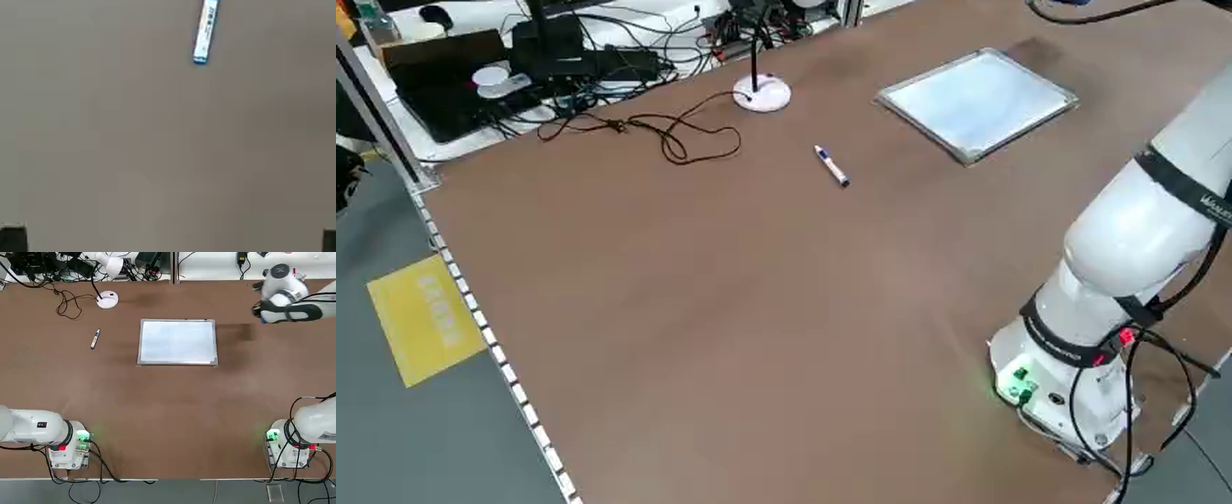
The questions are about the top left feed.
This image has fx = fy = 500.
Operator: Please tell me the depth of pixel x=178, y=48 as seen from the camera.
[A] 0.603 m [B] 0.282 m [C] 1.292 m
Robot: A
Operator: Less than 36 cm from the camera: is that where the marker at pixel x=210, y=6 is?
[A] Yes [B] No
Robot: B
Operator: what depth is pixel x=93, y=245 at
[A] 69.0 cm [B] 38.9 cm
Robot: A
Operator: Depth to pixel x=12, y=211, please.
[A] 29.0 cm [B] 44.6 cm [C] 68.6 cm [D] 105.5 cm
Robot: C
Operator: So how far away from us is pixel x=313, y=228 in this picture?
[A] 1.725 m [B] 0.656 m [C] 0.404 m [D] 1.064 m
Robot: B
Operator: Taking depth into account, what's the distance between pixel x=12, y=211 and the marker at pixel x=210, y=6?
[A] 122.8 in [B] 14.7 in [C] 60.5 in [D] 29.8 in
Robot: B
